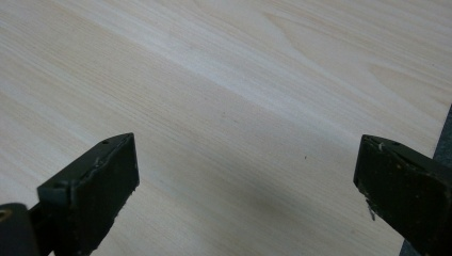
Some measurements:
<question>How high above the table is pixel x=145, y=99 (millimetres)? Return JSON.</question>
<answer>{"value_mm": 0}</answer>
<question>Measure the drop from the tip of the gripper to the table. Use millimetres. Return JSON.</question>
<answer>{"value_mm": 40}</answer>
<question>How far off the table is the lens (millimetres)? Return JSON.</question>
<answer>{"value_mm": 151}</answer>
